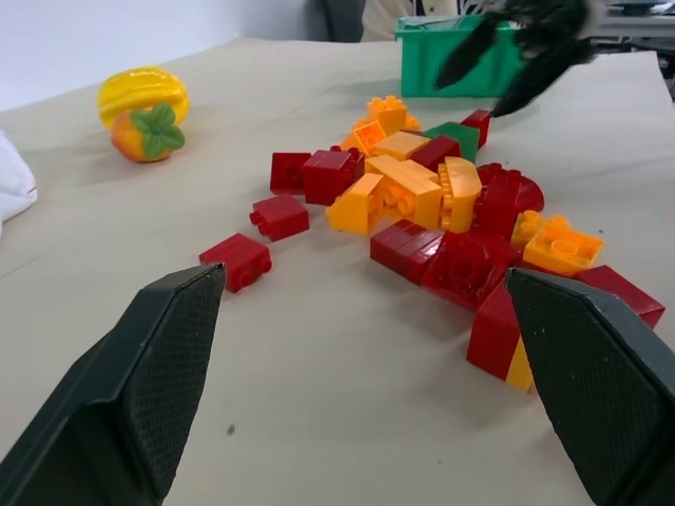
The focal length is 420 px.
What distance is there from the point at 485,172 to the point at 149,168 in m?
0.28

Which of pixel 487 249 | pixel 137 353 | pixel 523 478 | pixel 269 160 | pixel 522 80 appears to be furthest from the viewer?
pixel 269 160

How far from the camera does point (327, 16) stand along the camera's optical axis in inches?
39.66

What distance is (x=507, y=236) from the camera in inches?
9.47

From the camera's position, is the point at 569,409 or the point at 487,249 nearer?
the point at 569,409

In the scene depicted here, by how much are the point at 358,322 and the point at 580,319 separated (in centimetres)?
13.8

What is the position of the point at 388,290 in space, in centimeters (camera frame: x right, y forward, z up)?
(2.7, 22.3, -1.9)

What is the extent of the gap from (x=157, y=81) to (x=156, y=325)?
41.2cm

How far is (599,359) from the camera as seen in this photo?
0.07 meters

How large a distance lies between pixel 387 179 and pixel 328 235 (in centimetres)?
5.3

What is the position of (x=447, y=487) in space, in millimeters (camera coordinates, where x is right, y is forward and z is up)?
(37, 140, -79)

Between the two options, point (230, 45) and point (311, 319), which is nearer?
point (311, 319)

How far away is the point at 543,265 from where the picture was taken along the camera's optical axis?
0.20 m

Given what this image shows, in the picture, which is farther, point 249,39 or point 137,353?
point 249,39

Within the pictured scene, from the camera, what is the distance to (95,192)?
338 mm

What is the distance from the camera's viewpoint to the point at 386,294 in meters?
0.22

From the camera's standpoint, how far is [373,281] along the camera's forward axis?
22.9 cm

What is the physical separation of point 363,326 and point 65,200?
0.27m

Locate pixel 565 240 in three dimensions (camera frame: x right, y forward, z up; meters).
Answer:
(0.119, 0.216, 0.007)

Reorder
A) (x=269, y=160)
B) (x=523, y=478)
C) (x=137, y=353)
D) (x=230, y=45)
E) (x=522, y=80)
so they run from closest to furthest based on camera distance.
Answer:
(x=137, y=353), (x=523, y=478), (x=522, y=80), (x=269, y=160), (x=230, y=45)

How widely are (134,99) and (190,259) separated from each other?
0.755 ft

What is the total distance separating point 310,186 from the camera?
0.30 m

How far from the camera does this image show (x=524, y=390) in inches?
6.63
